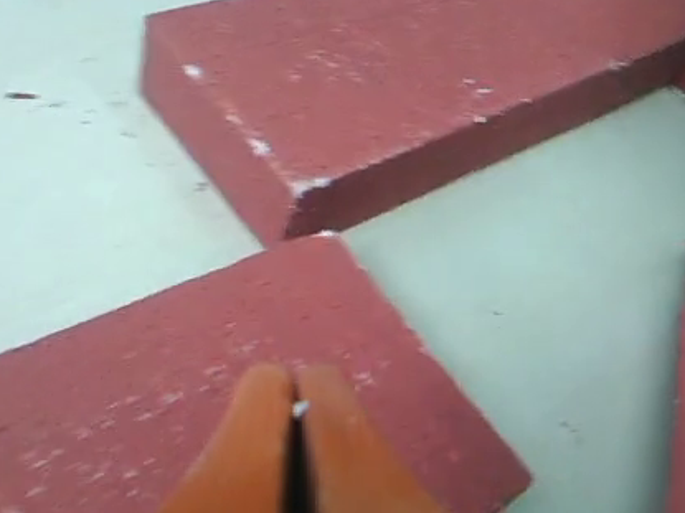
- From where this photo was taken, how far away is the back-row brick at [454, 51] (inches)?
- approximately 16.5 in
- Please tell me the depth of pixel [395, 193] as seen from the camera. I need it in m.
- approximately 0.393 m
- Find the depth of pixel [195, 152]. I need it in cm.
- approximately 37.7 cm
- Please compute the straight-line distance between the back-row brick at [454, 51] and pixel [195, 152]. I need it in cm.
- approximately 14.5 cm
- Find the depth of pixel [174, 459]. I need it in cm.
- approximately 24.5 cm
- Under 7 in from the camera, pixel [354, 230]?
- nope
